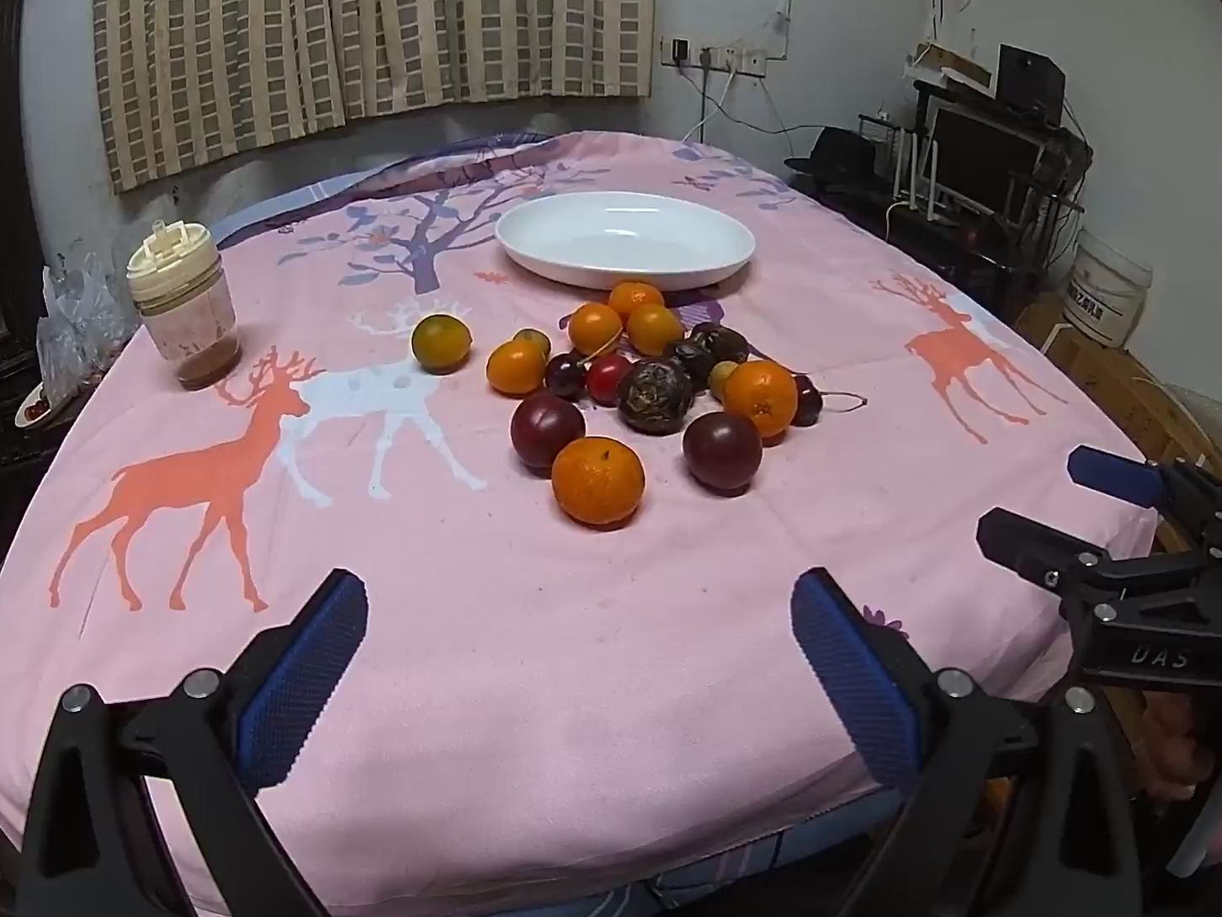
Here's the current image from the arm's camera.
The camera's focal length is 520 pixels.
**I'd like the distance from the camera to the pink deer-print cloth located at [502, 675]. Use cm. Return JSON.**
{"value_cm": 18}

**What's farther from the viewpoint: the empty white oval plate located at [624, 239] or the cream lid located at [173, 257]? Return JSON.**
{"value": "empty white oval plate"}

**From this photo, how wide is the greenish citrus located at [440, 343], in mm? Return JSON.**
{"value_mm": 43}

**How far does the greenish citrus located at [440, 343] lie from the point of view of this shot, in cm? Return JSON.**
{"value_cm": 34}

